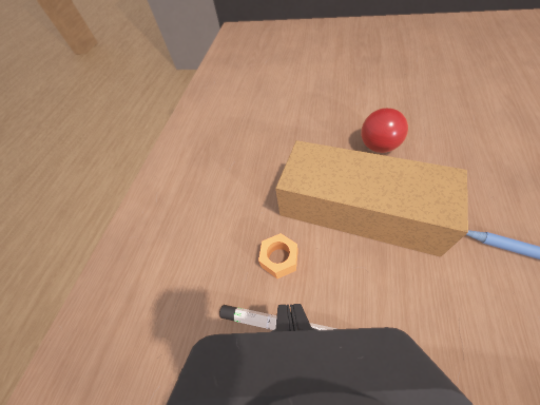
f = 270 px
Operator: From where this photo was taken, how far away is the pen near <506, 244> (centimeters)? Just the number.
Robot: 22.2
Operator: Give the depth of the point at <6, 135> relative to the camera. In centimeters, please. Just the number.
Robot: 156.2
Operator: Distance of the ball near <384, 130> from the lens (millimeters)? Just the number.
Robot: 268
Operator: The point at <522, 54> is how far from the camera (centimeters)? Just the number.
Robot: 37.0
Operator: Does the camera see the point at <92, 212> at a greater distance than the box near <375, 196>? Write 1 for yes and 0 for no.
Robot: 1
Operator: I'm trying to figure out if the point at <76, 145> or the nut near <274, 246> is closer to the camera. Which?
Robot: nut near <274, 246>
